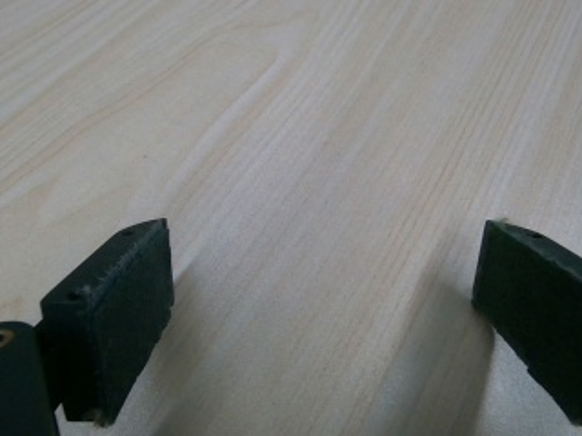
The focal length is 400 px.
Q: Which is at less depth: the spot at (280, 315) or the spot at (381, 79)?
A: spot at (280, 315)
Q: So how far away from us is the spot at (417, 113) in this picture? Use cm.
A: 13.4
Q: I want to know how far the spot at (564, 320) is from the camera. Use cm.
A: 6.7
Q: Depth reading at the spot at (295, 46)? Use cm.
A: 15.0
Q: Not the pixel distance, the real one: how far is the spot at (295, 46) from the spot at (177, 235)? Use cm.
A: 8.7
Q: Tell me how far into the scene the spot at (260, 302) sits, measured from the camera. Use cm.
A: 10.3
